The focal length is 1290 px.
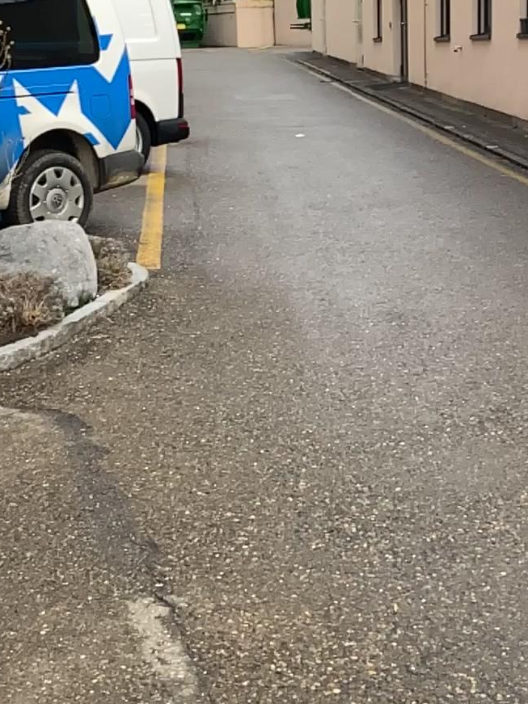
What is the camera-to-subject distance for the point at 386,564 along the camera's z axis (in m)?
3.62

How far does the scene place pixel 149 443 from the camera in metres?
4.56

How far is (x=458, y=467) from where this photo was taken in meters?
4.32

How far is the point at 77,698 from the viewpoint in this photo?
2.96 m

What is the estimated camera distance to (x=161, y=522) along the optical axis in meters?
3.91

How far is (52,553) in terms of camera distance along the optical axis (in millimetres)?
3713
